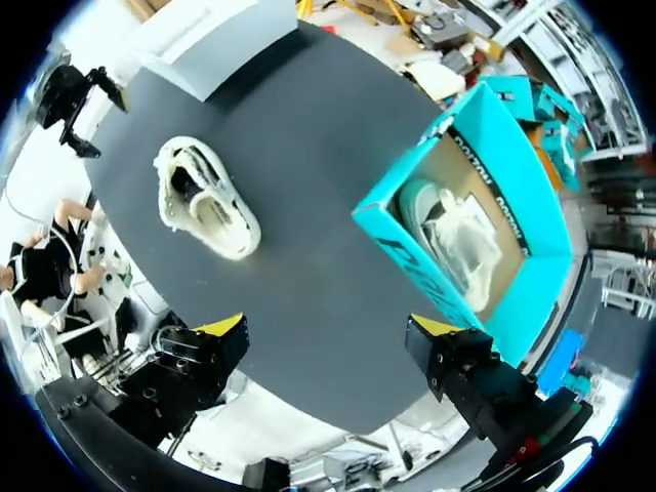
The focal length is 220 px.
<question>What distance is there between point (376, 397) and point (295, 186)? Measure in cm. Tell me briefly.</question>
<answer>Estimated: 46.0 centimetres.</answer>
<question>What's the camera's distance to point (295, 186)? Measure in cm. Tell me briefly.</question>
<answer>Roughly 34.4 centimetres from the viewpoint.</answer>
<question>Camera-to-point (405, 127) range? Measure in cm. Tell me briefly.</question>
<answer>Depth: 34.7 centimetres.</answer>
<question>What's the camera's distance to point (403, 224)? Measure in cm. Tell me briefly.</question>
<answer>35.1 centimetres from the camera.</answer>
